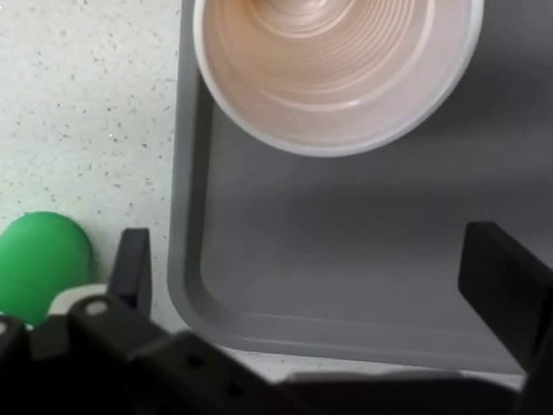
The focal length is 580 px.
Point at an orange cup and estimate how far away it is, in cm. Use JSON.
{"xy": [339, 32], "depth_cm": 28.8}
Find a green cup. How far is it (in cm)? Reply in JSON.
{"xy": [9, 272], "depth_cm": 29.4}
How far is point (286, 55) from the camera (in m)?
0.28
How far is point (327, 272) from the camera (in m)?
0.38
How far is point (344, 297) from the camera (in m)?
0.39
